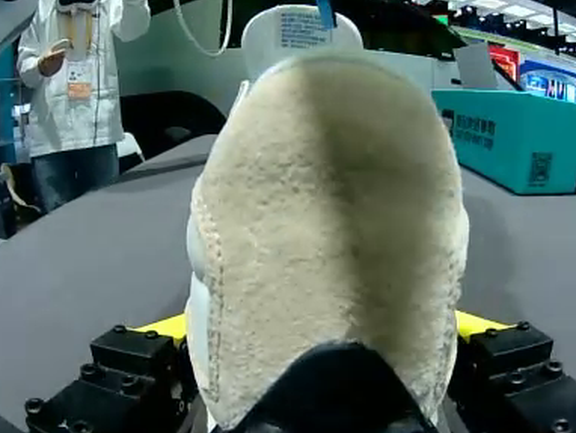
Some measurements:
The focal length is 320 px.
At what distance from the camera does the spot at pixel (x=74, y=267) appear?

0.218 m

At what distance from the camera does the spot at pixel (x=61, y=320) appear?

0.156 m

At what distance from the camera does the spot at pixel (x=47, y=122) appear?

0.801 m

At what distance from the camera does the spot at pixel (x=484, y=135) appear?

0.427 m

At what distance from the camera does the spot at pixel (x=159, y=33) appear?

2.288 m

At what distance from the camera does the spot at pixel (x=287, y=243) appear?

0.066 m

